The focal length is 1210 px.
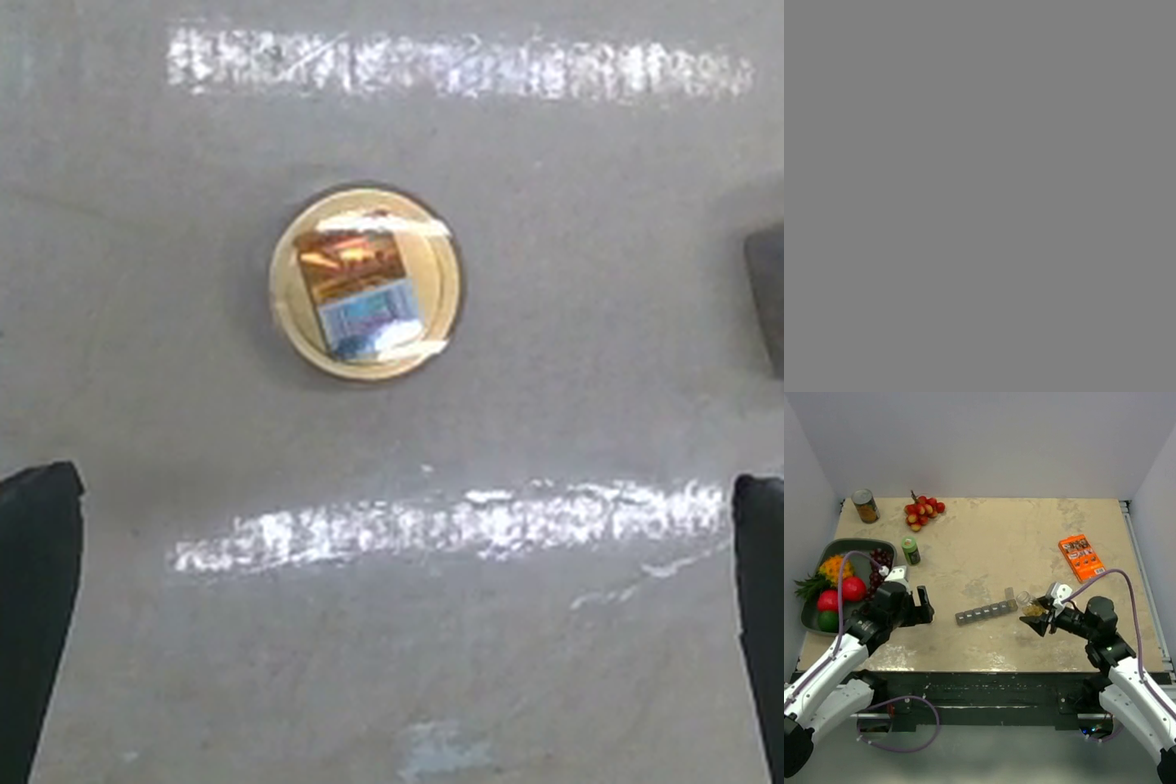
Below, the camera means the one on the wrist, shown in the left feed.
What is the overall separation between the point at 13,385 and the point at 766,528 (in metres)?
0.150

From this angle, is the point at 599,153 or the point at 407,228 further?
the point at 599,153

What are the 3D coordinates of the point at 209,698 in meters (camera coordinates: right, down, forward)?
(-0.036, 0.060, 0.246)

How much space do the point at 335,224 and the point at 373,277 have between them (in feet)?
0.039

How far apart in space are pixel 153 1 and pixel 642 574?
0.509ft

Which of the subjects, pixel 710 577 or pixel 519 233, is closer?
pixel 519 233

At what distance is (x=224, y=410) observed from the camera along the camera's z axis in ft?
0.781

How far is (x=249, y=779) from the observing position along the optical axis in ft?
0.819

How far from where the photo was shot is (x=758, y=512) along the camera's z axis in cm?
13.3

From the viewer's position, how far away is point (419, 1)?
0.772ft

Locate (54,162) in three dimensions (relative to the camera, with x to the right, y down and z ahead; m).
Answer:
(-0.062, -0.043, 0.225)

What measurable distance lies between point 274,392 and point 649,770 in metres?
0.120

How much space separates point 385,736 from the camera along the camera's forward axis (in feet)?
0.837

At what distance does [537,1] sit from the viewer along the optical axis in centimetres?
24.0

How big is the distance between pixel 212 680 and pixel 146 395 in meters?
0.058

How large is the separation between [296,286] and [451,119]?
4.9 centimetres

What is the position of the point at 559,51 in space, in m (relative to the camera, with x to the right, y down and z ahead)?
(0.034, -0.070, 0.243)

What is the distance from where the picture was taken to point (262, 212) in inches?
9.22

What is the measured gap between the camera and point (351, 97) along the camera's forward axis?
0.771 ft

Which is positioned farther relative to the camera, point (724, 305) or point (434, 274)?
point (724, 305)

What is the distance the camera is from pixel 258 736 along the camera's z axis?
0.817ft
